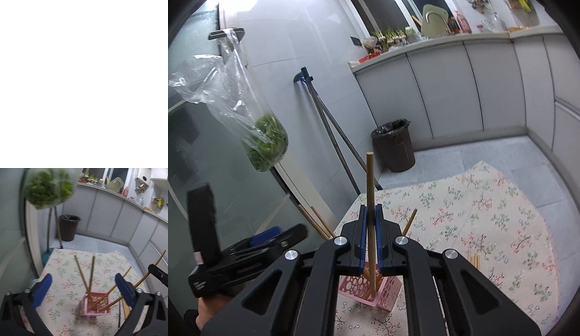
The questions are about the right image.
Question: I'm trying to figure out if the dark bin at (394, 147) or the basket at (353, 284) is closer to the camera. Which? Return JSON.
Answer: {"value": "basket"}

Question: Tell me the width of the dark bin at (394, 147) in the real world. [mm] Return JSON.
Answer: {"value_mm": 245}

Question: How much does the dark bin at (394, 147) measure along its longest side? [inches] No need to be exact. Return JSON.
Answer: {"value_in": 15}

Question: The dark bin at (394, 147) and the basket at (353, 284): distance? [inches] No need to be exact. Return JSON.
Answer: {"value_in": 34}

